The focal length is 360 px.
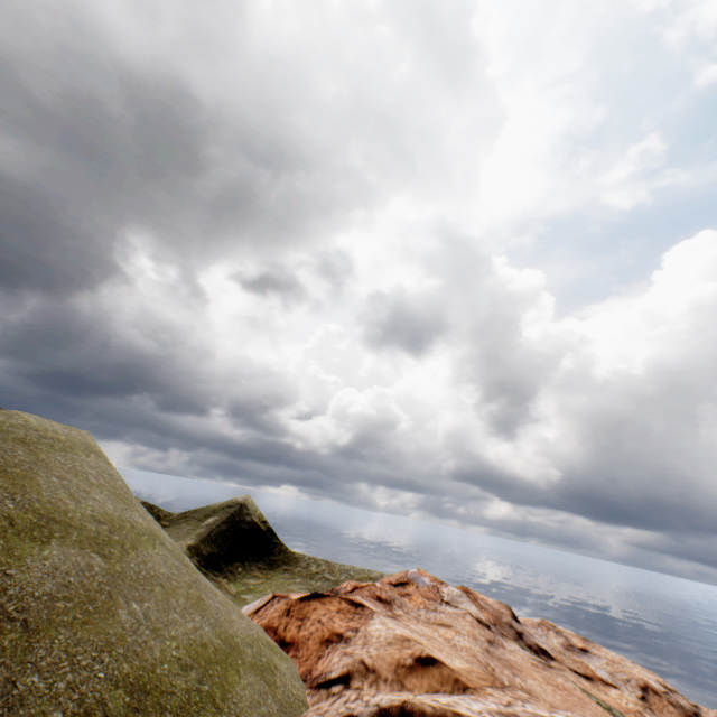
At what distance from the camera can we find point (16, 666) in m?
4.77

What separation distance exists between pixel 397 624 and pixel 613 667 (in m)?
27.1

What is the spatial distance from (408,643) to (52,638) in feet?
31.4

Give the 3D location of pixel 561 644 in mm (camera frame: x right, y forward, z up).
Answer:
(15447, 27234, -21745)

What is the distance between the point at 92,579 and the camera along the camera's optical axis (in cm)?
655

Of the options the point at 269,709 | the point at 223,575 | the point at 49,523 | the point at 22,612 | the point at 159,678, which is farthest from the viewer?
the point at 223,575

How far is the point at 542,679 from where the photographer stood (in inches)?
617

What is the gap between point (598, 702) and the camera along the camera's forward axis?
820 inches

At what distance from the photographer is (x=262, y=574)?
24.2m

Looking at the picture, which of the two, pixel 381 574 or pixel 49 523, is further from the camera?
pixel 381 574

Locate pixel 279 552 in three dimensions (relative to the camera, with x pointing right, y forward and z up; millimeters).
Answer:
(-5866, 26625, -14436)

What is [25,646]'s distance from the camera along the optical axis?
16.4ft

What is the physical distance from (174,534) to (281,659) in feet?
62.3

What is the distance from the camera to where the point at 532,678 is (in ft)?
49.7

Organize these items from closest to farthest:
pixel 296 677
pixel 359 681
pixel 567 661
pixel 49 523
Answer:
pixel 49 523 → pixel 359 681 → pixel 296 677 → pixel 567 661

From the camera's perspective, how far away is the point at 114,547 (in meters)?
7.64

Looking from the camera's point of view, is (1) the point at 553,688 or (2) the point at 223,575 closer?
(1) the point at 553,688

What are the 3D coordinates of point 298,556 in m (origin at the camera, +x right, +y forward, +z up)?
(-4.47, 26.73, -14.75)

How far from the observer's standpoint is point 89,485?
8906mm

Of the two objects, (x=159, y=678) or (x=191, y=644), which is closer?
(x=159, y=678)

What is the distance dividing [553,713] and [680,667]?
3905 inches

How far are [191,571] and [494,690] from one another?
923 centimetres

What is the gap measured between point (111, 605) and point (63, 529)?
181 centimetres
